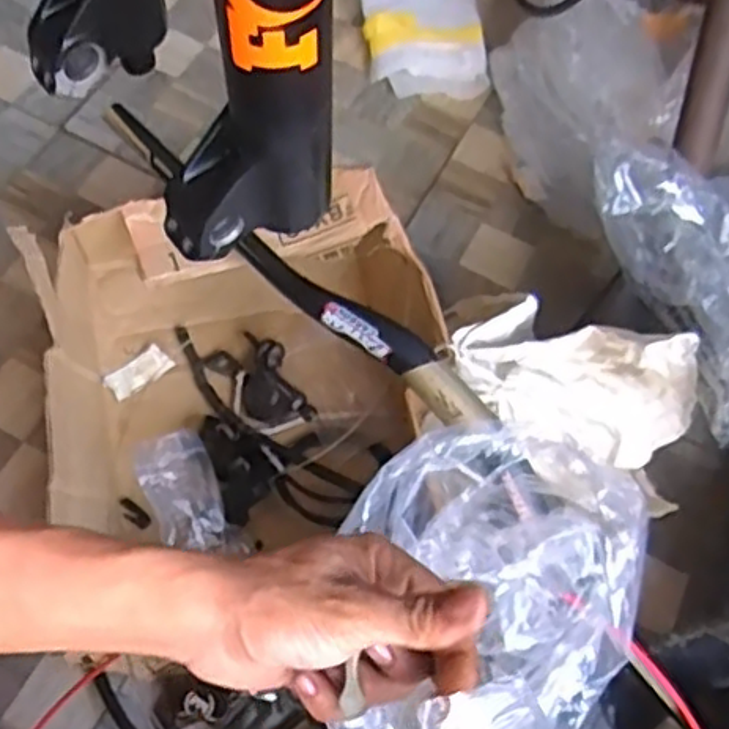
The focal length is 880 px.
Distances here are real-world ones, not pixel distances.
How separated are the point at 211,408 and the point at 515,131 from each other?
0.49m

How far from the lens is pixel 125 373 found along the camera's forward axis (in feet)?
2.65

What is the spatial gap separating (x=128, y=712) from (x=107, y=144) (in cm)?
61.6

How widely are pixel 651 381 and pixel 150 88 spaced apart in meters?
0.65

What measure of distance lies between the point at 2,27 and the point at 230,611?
3.000ft

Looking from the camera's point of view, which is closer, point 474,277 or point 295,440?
point 295,440

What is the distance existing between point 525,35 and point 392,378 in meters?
0.48

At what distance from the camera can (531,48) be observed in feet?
3.34

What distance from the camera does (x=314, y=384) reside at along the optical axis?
0.83 metres

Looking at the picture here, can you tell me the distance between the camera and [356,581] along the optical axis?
0.38 m

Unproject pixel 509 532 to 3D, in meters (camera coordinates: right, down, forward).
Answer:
(0.093, 0.109, 0.577)

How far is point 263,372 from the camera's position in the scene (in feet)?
2.58

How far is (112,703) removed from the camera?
71.5 cm

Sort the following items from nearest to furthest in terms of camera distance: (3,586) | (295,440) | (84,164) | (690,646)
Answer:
(3,586)
(690,646)
(295,440)
(84,164)

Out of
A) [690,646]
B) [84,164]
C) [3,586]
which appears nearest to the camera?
[3,586]

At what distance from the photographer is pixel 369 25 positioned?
3.456 feet

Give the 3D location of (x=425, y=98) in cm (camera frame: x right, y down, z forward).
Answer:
(7.3, -32.0, 106.5)

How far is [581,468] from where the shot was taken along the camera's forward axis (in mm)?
576

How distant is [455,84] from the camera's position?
42.15 inches

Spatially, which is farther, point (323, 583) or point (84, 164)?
point (84, 164)

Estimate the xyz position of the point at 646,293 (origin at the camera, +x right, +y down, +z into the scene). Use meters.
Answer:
(0.259, -0.065, 0.827)

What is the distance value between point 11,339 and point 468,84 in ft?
2.00

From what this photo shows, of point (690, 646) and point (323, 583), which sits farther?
point (690, 646)
